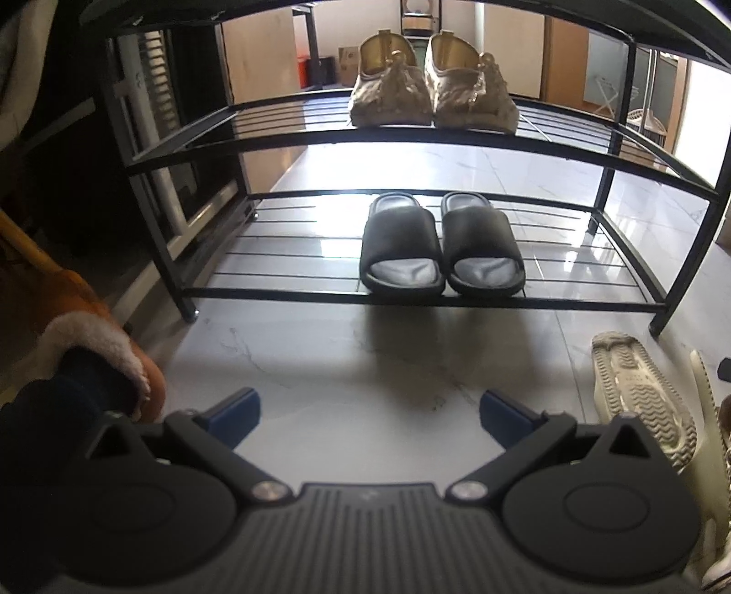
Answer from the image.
Looking at this photo, what's the depth of the orange fleece-lined boot seen at <110, 352>? Answer in a sentence.

The orange fleece-lined boot seen at <110, 352> has a depth from the camera of 30.4 cm.

The black metal shoe rack seen at <411, 299>: more than 100 cm from the lens or not?

Nope

Which object has the greater depth, the surface at <581, 390> or the overturned shoe seen at <640, 393>? Answer in a sentence.

Ranking the surface at <581, 390> and the overturned shoe seen at <640, 393> by depth, the farther comes out as the surface at <581, 390>.

camera to the surface at <567, 268> distance pls
Answer in a sentence.

The distance from the camera to the surface at <567, 268> is 52.7 cm.

